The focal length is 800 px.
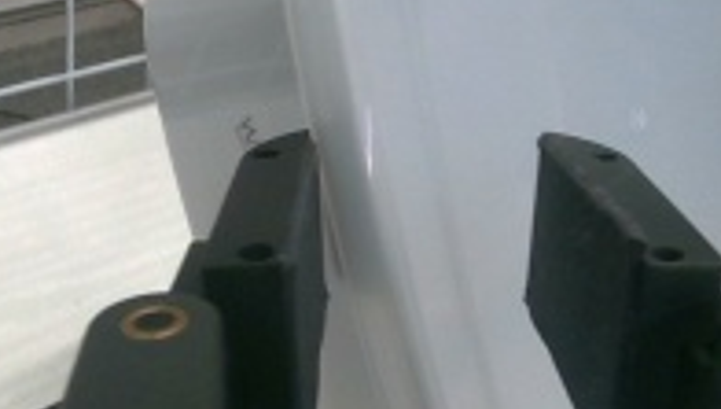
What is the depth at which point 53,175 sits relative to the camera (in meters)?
0.213

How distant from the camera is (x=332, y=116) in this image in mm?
113

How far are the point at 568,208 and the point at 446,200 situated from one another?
0.103ft

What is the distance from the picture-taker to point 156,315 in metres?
0.073

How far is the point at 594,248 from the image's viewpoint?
0.289 ft

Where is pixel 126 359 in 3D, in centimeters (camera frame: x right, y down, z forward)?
(-2.0, 1.3, 6.7)

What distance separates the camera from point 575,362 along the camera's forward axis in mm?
92

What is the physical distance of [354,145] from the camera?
0.368ft

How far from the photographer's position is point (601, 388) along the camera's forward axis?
0.280 feet

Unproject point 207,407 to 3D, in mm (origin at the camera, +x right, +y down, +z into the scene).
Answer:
(-12, 16, 62)

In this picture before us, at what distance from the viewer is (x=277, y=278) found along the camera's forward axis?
0.079 meters

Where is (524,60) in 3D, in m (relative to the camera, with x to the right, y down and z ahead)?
(0.030, -0.026, 0.144)

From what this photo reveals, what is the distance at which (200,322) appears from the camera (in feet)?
0.235

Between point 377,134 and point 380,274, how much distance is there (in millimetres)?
20
